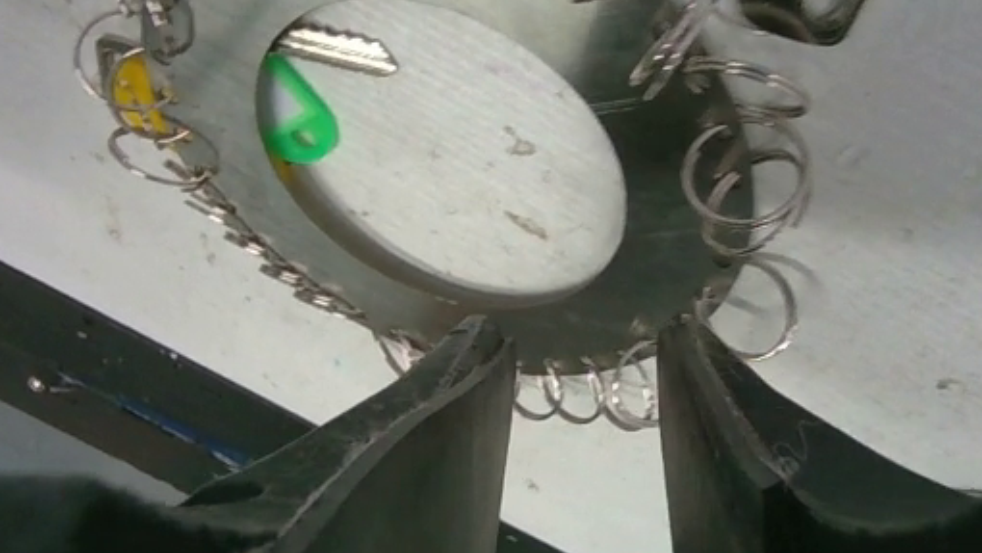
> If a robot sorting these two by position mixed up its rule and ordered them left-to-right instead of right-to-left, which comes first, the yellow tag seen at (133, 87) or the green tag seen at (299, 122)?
The yellow tag.
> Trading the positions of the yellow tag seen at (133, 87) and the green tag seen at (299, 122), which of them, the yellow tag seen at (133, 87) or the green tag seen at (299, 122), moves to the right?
The yellow tag.
